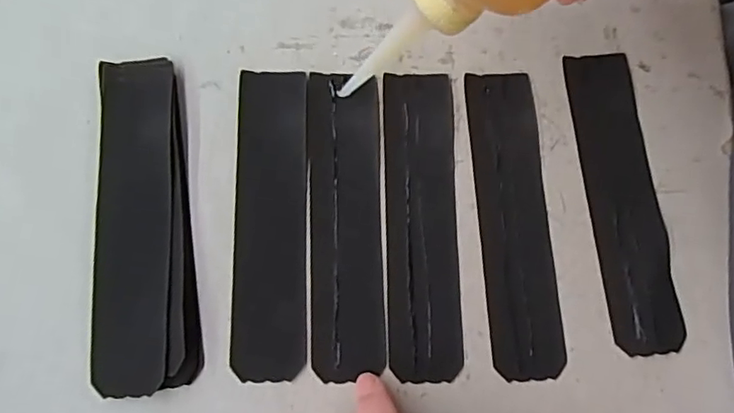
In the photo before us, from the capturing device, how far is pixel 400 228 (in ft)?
0.830

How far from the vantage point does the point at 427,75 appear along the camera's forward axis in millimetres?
271

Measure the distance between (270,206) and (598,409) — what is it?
167mm

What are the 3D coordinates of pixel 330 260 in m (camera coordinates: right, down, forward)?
(-0.016, 0.024, 0.249)

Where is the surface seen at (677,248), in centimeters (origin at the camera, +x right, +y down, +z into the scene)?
(14.0, 1.9, 25.5)

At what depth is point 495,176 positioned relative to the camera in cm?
26.1

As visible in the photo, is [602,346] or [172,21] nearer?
[602,346]

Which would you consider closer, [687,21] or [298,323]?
[298,323]

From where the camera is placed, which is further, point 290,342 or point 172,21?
point 172,21

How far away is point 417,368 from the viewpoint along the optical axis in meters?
0.241

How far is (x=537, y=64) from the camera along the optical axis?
0.274m

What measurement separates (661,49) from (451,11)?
0.129 meters

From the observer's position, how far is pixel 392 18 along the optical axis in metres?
0.276

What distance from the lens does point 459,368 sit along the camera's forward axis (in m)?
0.241

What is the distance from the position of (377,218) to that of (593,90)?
0.122m

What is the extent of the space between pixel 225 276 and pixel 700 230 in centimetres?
21.5

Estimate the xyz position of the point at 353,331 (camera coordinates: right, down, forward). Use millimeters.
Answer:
(-6, 54, 244)

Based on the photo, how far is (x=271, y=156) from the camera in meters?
0.260

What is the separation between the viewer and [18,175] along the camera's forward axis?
0.837 ft

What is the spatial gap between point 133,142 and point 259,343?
0.108 meters

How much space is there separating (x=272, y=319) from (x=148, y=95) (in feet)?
0.389
